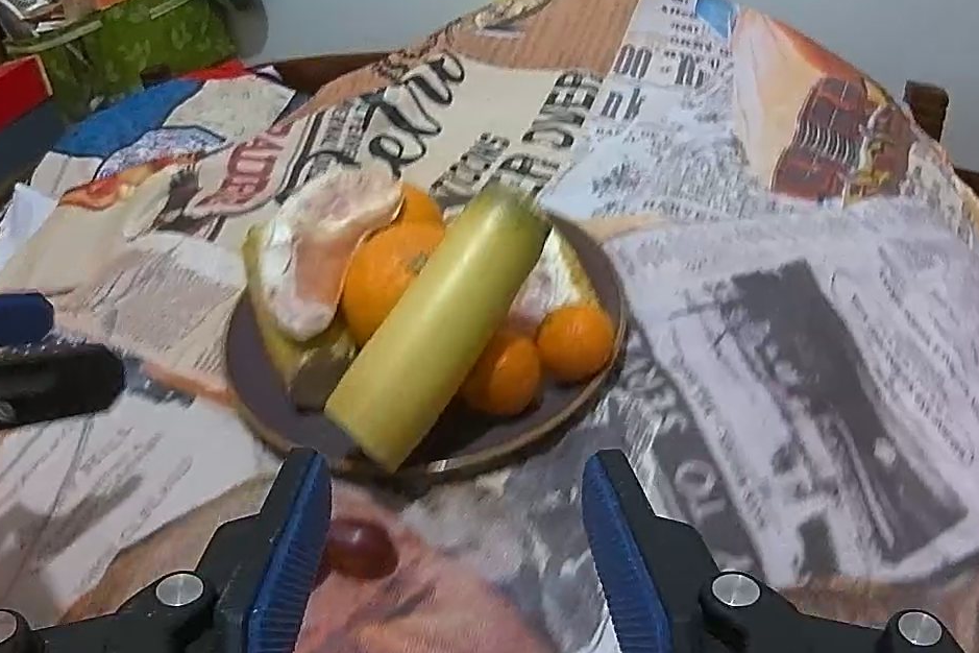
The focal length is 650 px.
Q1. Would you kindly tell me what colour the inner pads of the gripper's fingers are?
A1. The inner pads of the gripper's fingers are blue.

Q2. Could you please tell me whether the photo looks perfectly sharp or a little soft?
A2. A little soft

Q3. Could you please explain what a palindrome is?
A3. A palindrome is a word or phrase that reads the same forwards and backwards, such as "level".

Q4. The item at x=439, y=323 — how long is it?
A4. approximately 11.0 cm

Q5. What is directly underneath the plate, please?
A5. A newspaper-print tablecloth

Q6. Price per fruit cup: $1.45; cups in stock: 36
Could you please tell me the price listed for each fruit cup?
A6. $1.45

Q7. What distance is the dark round plate at x=555, y=411 from the camera at?
A7. approximately 25.2 cm

Q8. Would you mind estimating how wide the item at x=439, y=323 is?
A8. approximately 3.6 cm

